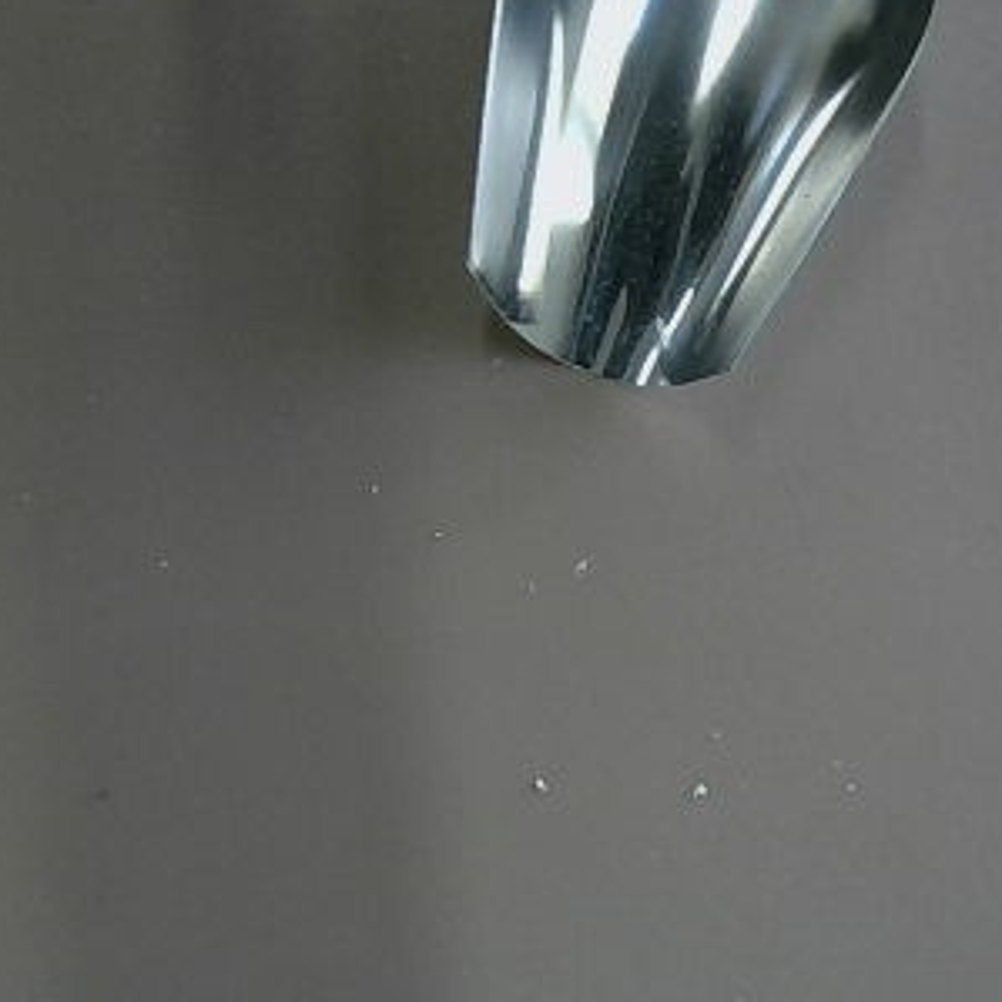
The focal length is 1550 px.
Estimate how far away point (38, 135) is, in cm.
37.5
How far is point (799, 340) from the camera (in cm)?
38.5
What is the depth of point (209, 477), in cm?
37.8
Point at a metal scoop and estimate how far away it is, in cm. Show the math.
Position in the image: (702, 92)
Edges: (497, 2), (912, 60)
Apparent span = √((912 − 497)² + (60 − 2)²) = 419 px
Physical span ≈ 9.4 cm
Distance from the camera = focal length × physical span ÷ apparent span = 1550 × 9.4 ÷ 419 = 34.8 cm
